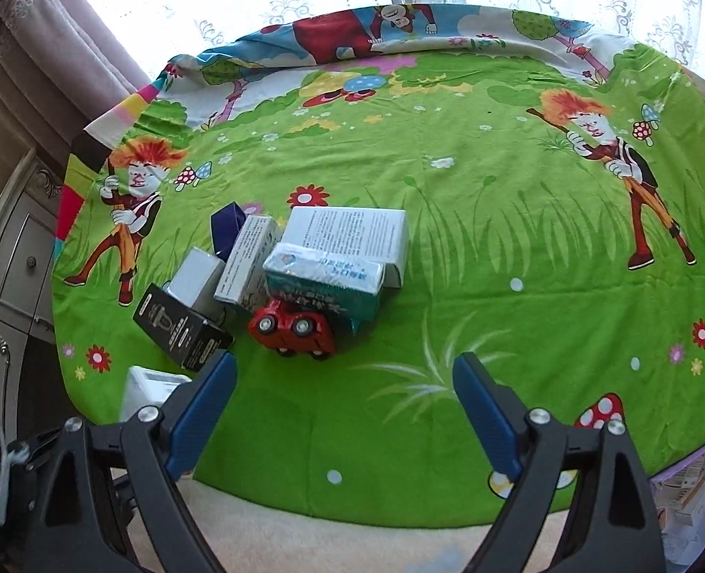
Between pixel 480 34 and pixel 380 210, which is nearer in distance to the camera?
pixel 380 210

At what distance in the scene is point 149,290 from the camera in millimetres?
212

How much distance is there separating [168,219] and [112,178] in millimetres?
133

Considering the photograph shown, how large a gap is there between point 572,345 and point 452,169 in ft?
0.573

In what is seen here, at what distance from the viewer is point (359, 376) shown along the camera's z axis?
19.2 cm

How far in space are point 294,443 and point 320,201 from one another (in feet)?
0.652

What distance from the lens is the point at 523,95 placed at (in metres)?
0.265

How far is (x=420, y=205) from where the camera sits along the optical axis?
232mm

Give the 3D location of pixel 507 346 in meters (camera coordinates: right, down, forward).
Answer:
(0.101, 0.040, 0.176)

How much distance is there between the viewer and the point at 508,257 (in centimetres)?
19.8

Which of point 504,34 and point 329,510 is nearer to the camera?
point 329,510

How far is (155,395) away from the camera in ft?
0.430

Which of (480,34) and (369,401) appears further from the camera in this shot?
(480,34)

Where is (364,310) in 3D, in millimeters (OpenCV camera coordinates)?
(7, 14, 177)

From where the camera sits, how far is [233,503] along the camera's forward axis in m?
0.169

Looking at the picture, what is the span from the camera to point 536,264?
19.1 cm

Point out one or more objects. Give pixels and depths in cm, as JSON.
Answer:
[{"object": "larger white box", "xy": [348, 234], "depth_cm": 19.4}]

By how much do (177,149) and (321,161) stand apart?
27.0 cm
